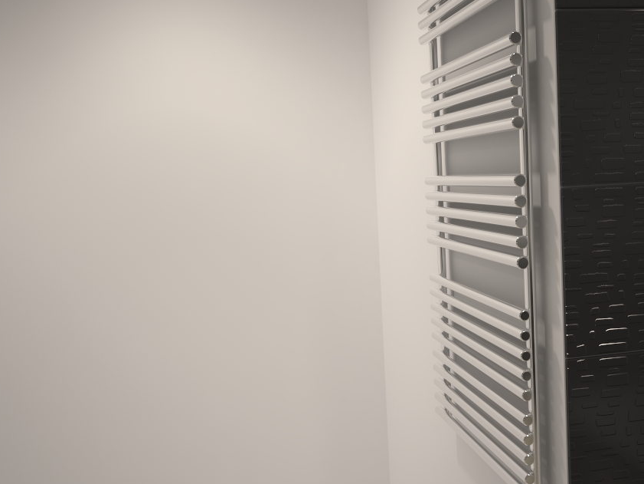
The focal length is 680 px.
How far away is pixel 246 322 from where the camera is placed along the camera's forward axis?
7.27 ft

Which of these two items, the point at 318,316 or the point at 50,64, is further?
the point at 318,316

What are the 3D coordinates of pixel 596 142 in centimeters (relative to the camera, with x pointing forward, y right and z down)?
(108, 44, -16)

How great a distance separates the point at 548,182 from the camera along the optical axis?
3.66 ft

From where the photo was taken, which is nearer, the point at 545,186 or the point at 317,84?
the point at 545,186

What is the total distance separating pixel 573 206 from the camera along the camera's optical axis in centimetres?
109

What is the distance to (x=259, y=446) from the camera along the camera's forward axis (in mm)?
2259

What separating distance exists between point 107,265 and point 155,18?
781mm

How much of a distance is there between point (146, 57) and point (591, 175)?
1.47 m

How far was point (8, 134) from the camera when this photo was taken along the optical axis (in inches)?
80.4

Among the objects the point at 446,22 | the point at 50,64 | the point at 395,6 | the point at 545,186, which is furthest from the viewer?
the point at 50,64

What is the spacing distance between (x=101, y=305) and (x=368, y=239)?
0.88 metres

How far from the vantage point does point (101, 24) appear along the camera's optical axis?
2.06 meters

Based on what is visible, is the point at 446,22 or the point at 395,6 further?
the point at 395,6

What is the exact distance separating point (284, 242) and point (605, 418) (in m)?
1.27

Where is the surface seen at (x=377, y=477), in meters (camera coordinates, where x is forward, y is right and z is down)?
(2.34, 0.19, 0.80)

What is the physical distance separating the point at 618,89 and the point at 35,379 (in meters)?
1.84

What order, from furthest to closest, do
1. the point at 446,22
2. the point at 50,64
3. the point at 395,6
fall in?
the point at 50,64 > the point at 395,6 > the point at 446,22

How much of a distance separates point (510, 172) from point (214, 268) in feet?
3.87

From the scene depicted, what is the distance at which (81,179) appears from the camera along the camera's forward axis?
6.86ft

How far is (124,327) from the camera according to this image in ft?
7.06

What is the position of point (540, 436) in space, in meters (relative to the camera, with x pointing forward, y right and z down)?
(1.18, 0.38, 0.34)

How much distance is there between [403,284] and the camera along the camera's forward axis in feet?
6.60
